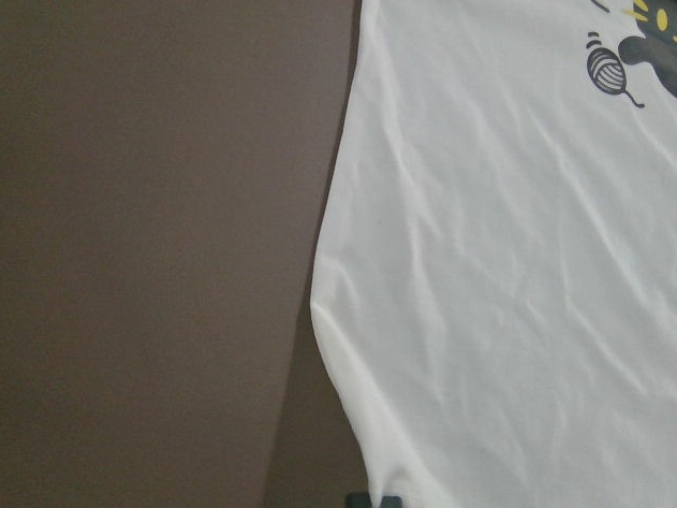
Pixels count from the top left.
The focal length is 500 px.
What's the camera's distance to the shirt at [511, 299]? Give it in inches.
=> I'd estimate 9 in.
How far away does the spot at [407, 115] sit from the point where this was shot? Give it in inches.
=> Maybe 10 in.
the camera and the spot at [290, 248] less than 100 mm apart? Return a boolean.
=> False
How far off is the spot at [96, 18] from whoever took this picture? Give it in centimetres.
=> 21 cm.
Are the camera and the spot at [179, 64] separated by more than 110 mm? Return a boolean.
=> True
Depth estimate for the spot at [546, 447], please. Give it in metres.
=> About 0.22 m.
